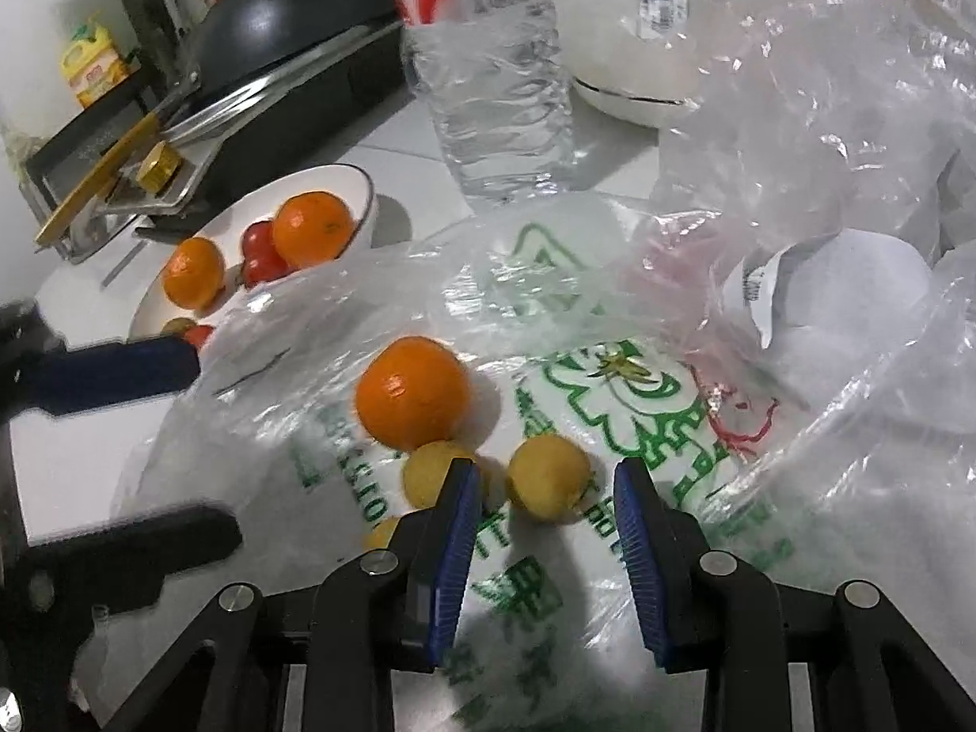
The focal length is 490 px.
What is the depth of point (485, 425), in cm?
16.8
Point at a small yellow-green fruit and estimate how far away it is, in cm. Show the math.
Pixel: (550, 473)
Edge pixels: (528, 512), (566, 438)
Apparent size = √((566 − 528)² + (512 − 438)²) = 83 px
Physical size ≈ 2.4 cm
Distance = focal length × physical size / apparent size = 490 × 2.4 / 83 = 14.2 cm
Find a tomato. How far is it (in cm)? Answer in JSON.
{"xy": [256, 240], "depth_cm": 24.4}
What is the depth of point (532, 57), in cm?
18.6
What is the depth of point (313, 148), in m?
0.381
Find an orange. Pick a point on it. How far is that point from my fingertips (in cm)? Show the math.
Where the fingertips would meet: at (550, 475), depth ≈ 12.9 cm
Orange: at (414, 394), depth ≈ 14.5 cm
Forward = object depth − fingertip depth = 14.5 − 12.9 = 1.6 cm
Right of the fingertips ≈ -4.1 cm
Down from the fingertips ≈ -2.0 cm
Total distance = √(forward² + right² + down²) = √(1.6² + (-4.1)² + (-2.0)²) = 4.8 cm
